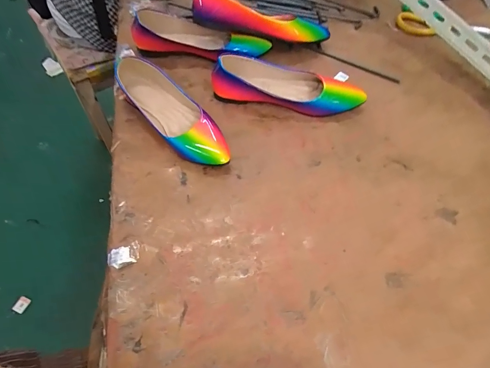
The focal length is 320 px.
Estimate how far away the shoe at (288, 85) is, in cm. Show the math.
Opposite edges: (212, 72), (364, 102)
True size across the line of sight ~ 26.1 cm
Size in pixels = sqrt((364 - 212)**2 + (102 - 72)**2) = 155 px
Depth = focal length * true size / size in pixels = 320 * 26.1 / 155 = 53.9 cm
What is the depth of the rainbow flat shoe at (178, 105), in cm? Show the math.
Opposite edges: (119, 58), (225, 164)
True size across the line of sight ~ 24.1 cm
Size in pixels = sqrt((225 - 119)**2 + (164 - 58)**2) = 150 px
Depth = focal length * true size / size in pixels = 320 * 24.1 / 150 = 51.4 cm
